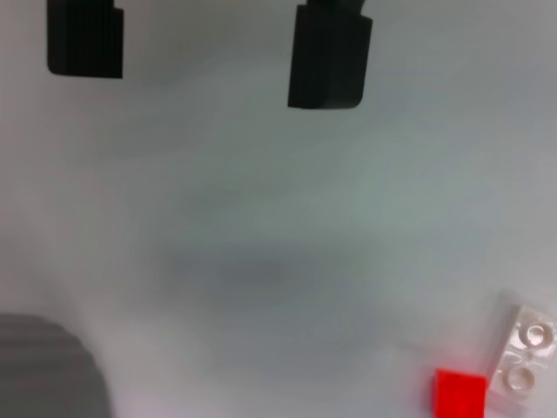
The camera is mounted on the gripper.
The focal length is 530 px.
- Estimate the distance between the camera and pixel x=261, y=349.
- around 20.0 cm
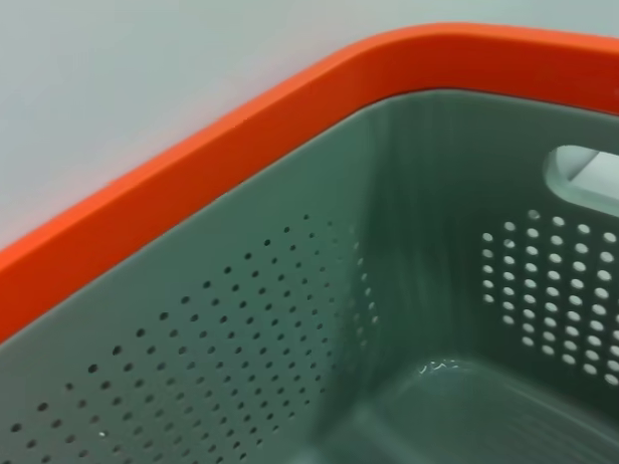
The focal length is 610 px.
- Estimate the distance between the camera and pixel x=563, y=443.
- around 29.7 cm
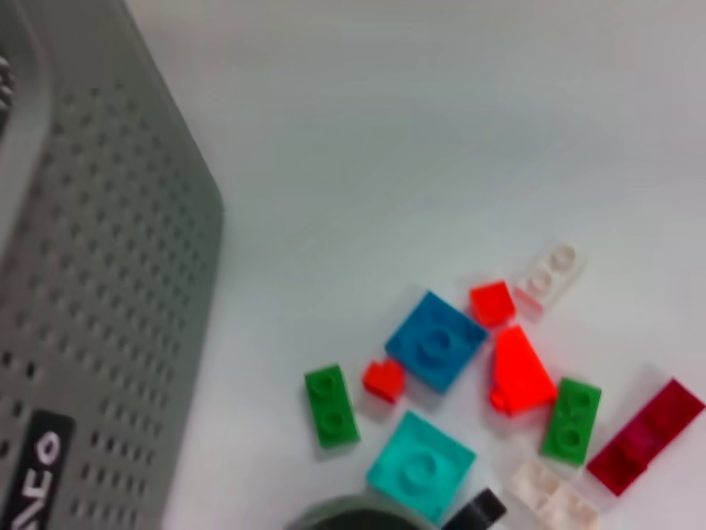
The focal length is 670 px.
- Estimate the distance between the camera and pixel x=177, y=349.
- around 26.0 cm
